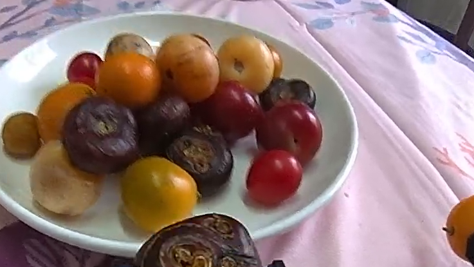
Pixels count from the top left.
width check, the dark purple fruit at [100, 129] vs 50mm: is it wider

nope

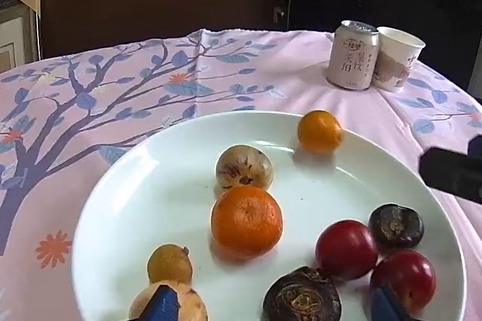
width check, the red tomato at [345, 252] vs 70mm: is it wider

nope

